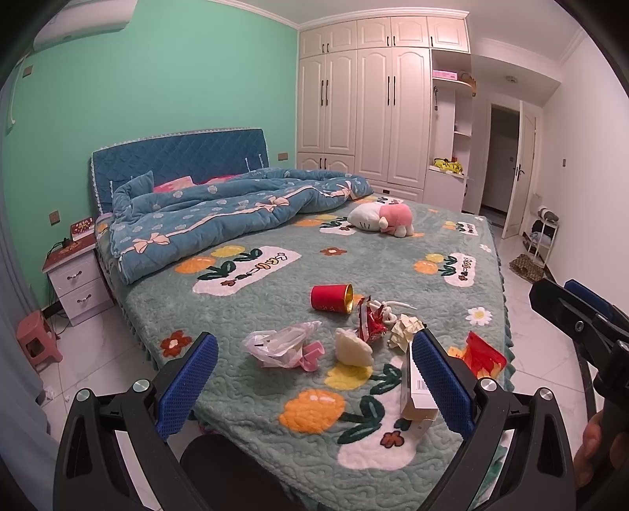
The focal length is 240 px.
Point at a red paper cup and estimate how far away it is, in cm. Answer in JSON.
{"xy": [333, 298], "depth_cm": 48.9}
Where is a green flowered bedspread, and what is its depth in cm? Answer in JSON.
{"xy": [328, 430], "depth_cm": 28.6}
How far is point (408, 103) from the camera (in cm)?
182.6
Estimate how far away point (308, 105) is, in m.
2.437
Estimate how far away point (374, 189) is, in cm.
245.8
